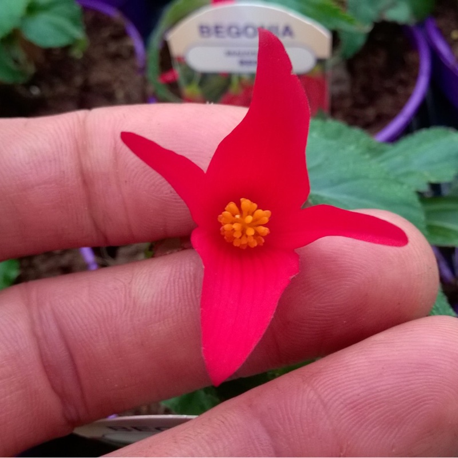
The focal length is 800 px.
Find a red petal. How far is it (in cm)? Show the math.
Position in the image: (267, 139)
Endpoints: (253, 201), (282, 44)
Span in pixels = sqrt((282 - 253)^2 + (201 - 44)^2) = 160 px
Physical span ≈ 2.3 cm
Distance from the camera = focal length * physical span / span in pixels = 800 * 2.3 / 160 = 11.5 cm
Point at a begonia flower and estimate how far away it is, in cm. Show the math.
Position in the image: (256, 212)
Endpoints: (233, 372), (276, 38)
Span in pixels = sqrt((276 - 233)^2 + (372 - 38)^2) = 337 px
Physical span ≈ 4.8 cm
Distance from the camera = focal length * physical span / span in pixels = 800 * 4.8 / 337 = 11.4 cm
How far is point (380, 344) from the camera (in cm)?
11.9
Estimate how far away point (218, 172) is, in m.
0.12
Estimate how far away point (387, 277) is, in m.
0.13
